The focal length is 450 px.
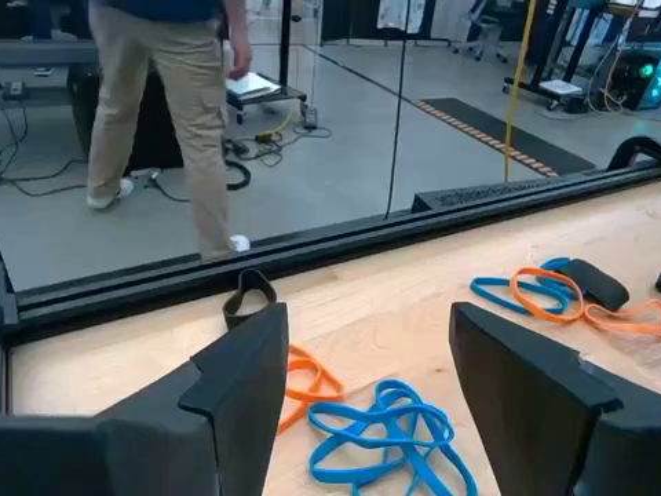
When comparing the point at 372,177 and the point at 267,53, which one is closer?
the point at 372,177

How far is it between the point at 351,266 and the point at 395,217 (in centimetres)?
7.4

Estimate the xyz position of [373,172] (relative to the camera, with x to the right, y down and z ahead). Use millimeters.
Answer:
(215, -372, 2226)

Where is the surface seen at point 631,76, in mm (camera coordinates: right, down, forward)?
(2245, -1279, 3315)

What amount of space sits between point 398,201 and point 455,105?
1.561 m

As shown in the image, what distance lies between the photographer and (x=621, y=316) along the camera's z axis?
1.113ft

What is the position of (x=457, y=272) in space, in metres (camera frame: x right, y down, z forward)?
(0.105, 0.020, 0.369)

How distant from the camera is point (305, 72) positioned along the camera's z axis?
3157 mm

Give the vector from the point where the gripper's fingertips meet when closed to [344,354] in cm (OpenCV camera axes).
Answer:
(0.0, 4.9, 17.8)

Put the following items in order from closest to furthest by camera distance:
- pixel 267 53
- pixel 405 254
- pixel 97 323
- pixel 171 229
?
pixel 97 323, pixel 405 254, pixel 171 229, pixel 267 53

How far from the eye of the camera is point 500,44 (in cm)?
429.6

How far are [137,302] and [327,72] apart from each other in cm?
364.3

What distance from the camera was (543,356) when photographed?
0.076 meters

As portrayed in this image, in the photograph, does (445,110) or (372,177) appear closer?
(372,177)

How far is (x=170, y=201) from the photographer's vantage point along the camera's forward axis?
6.033 ft

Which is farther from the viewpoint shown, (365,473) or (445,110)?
(445,110)

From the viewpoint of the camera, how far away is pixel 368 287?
0.344 metres

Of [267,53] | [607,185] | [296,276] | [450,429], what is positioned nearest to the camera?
[450,429]

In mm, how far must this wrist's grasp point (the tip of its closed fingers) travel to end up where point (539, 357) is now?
43

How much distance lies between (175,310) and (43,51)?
181.8 cm

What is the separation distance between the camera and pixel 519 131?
284.6cm

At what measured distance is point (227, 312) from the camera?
298 millimetres

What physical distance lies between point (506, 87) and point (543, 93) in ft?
1.386

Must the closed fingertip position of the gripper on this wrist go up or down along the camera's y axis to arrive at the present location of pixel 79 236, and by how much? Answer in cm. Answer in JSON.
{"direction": "up", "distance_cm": 6.2}

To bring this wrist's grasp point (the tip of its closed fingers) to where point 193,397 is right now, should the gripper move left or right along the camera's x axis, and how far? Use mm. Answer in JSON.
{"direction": "left", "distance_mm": 29}

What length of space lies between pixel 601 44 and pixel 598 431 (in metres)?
4.110

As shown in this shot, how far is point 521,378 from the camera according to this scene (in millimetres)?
75
